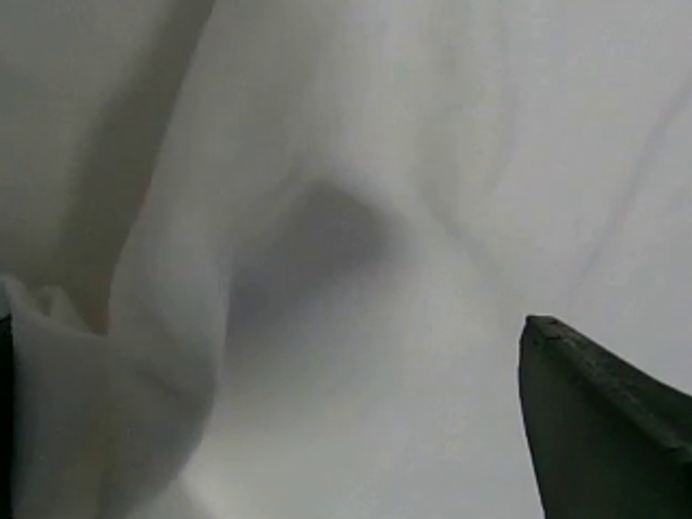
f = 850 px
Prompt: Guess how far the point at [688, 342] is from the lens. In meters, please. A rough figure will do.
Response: About 0.26m.

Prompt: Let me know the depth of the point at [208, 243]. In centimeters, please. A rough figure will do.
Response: Maybe 16cm.

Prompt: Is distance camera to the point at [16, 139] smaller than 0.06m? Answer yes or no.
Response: no

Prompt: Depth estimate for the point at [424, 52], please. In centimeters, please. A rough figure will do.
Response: Somewhere near 15cm.

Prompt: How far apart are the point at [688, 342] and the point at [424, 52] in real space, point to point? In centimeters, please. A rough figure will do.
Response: Straight line: 15cm.

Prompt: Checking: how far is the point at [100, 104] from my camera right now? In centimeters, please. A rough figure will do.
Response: Maybe 13cm.

